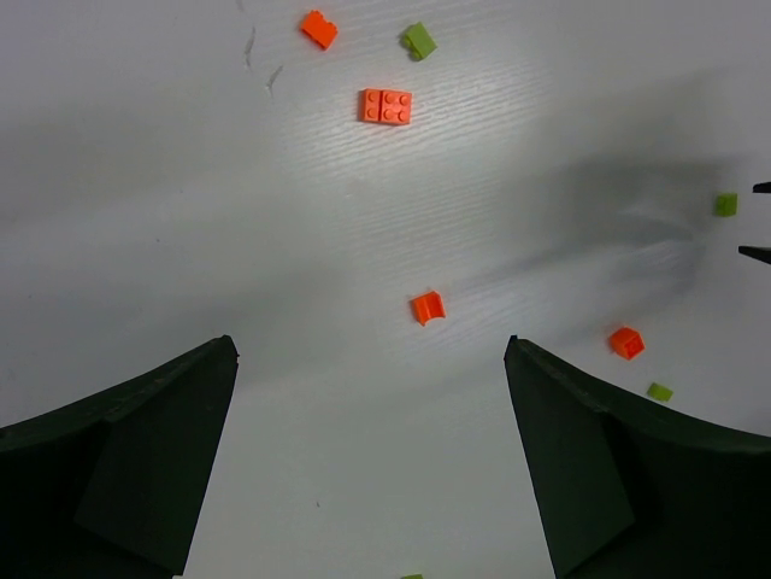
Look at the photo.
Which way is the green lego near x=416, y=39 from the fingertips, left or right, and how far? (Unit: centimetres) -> right by 2.2cm
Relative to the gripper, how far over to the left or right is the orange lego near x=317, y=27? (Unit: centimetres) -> left by 2.7cm
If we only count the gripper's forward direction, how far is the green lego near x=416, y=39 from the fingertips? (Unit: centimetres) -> about 17.6cm
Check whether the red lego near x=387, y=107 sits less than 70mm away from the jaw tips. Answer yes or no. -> no
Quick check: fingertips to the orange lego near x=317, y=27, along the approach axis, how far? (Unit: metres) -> about 0.165m
